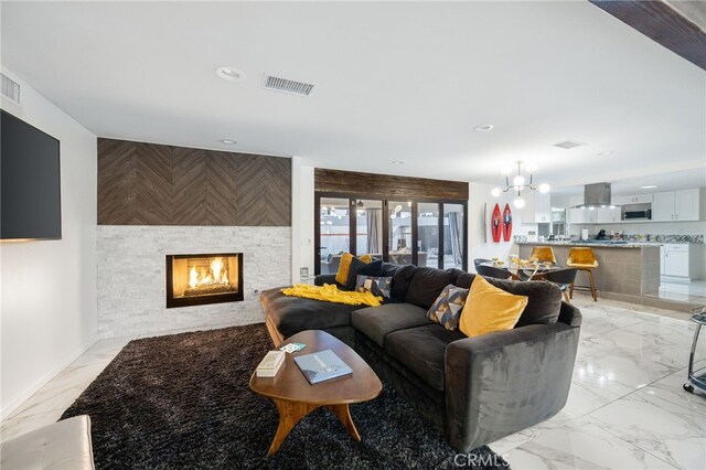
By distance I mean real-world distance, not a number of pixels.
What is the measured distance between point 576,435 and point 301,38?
301cm

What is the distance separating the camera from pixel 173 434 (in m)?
1.94

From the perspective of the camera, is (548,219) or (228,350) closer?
(228,350)

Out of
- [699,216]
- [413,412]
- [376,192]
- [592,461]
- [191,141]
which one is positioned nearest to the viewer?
[592,461]

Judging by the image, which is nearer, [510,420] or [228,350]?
[510,420]

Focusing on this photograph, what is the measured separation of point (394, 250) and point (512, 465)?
4548 millimetres

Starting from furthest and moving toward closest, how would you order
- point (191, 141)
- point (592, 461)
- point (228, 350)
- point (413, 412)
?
point (191, 141) → point (228, 350) → point (413, 412) → point (592, 461)

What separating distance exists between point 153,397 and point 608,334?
492cm

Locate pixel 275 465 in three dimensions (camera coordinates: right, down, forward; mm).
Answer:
(-433, 1281, 1681)

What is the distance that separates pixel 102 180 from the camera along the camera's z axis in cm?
368

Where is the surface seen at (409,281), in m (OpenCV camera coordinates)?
(0.67, 0.55, 3.55)

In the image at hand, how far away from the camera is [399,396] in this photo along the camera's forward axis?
2.37m

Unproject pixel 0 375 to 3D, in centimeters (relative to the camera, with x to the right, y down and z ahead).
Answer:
(-250, 100, 214)

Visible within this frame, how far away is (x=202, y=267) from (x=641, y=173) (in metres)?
7.62

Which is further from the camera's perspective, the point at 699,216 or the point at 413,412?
the point at 699,216

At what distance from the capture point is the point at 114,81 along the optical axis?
2332 mm

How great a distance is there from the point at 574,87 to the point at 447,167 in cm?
296

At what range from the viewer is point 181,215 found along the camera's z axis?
4.04 meters

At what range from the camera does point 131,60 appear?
2043mm

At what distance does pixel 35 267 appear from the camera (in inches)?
98.7

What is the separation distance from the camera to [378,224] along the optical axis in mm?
5941

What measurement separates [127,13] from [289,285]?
3.62 m

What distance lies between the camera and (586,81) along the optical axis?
231 centimetres
